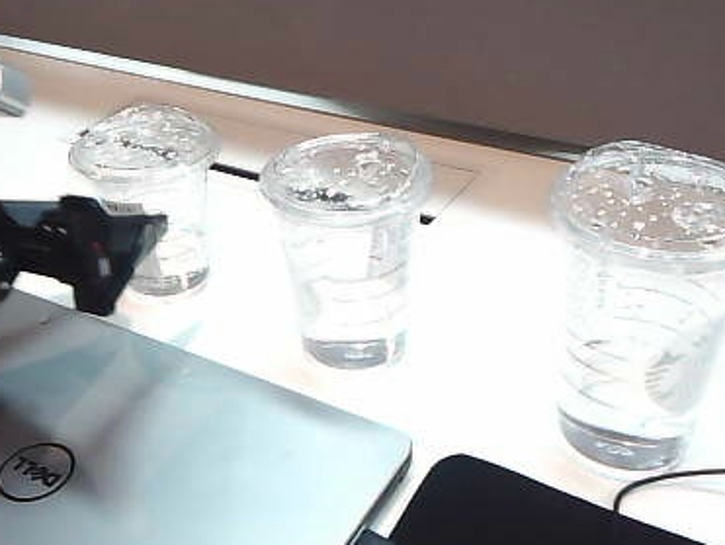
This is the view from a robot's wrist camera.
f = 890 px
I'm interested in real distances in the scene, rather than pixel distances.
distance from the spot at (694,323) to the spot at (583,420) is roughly 86 mm
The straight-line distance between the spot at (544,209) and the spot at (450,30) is 170 mm.
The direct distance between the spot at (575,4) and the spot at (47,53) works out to 621 mm.
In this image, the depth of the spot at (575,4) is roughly 673 mm.
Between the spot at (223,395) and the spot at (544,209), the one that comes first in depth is the spot at (223,395).
